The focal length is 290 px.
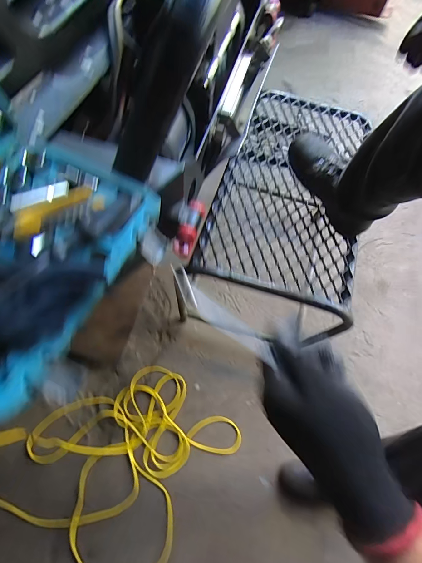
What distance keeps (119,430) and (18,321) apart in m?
0.840

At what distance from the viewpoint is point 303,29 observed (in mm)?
2066

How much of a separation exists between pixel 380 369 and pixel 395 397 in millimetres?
104

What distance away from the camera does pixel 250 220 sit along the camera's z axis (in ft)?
2.372

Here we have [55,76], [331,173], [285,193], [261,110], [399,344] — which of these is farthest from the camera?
[399,344]

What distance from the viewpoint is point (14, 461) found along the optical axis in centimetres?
86.1

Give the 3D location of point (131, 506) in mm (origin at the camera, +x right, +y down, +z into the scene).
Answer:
(-239, 674, 862)

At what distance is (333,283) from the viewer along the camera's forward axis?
26.02 inches

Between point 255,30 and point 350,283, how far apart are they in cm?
62.9

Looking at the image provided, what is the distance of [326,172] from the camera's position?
661 millimetres

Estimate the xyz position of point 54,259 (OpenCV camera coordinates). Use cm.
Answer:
(-15.3, -2.1, 28.1)

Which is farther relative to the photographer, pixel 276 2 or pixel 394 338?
pixel 394 338

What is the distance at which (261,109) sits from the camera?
0.865 meters

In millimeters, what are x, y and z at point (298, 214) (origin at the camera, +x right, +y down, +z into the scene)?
(226, -171, 740)

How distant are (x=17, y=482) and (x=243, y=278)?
90.5 centimetres

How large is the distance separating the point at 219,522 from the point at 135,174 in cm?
100.3

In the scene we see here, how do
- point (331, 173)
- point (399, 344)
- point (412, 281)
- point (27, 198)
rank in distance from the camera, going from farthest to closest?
1. point (412, 281)
2. point (399, 344)
3. point (331, 173)
4. point (27, 198)

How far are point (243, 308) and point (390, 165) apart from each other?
0.773m

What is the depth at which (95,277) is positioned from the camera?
283 millimetres

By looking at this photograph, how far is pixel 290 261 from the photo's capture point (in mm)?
681

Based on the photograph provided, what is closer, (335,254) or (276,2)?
(335,254)

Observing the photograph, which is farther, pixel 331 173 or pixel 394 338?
pixel 394 338

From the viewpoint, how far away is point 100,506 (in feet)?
2.794
